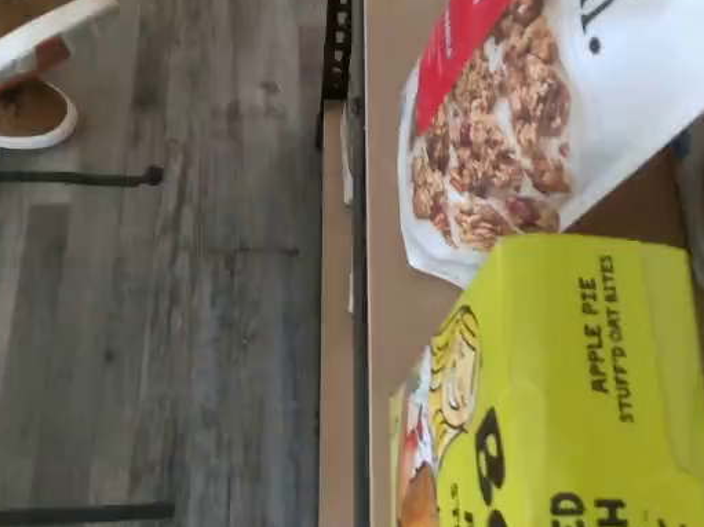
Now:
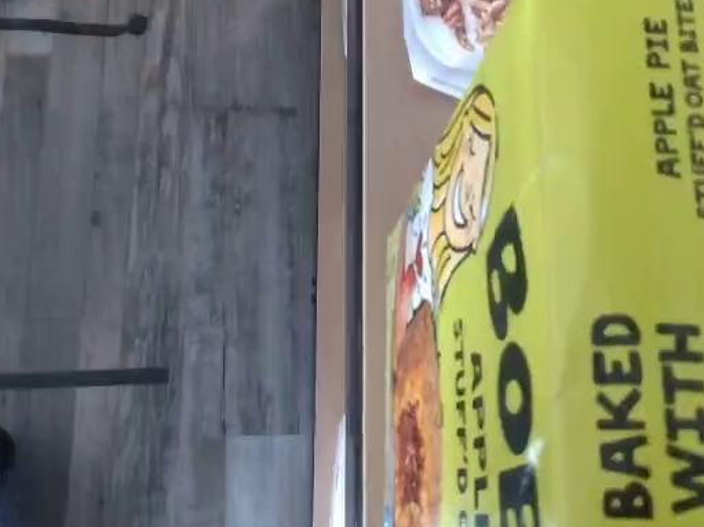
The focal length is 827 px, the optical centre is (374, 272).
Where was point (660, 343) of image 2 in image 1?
[597, 513]
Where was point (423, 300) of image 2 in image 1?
[424, 462]
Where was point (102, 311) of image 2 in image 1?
[112, 447]
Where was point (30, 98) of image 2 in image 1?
[52, 244]
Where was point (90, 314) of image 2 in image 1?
[100, 450]
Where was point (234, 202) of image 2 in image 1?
[241, 338]
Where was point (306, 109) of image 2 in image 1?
[309, 250]
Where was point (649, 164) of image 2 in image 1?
[586, 383]
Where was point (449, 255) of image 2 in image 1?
[446, 429]
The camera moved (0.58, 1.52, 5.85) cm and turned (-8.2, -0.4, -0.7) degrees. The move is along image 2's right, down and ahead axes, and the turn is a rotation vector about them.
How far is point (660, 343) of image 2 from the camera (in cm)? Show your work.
In image 1: (597, 513)
Lens distortion: small
With the camera's turn undone = (597, 513) rotated by (8.2, 0.4, 0.7) degrees = (594, 392)
Disparity in x = 594 - 660 = -66 px
Pixels from centre = 594 - 374 = 220 px
Depth = (focal length · move right - pixels from centre · move ahead) / disparity = (827 · 0.58 - 220 · 5.85) / (-66) = (479.66 - 1287) / (-66) = -807.34 / (-66) = 12.2 cm
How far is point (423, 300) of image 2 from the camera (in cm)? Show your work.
In image 1: (424, 462)
Lens distortion: small
With the camera's turn undone = (424, 462) rotated by (8.2, 0.4, 0.7) degrees = (427, 341)
Disparity in y = 341 - 300 = 41 px
Pixels from centre = 341 - 272 = 69 px
Depth = (focal length · move down - pixels from centre · move ahead) / disparity = (827 · 1.52 - 69 · 5.85) / 41 = (1257.04 - 403.65) / 41 = 853.39 / 41 = 20.8 cm
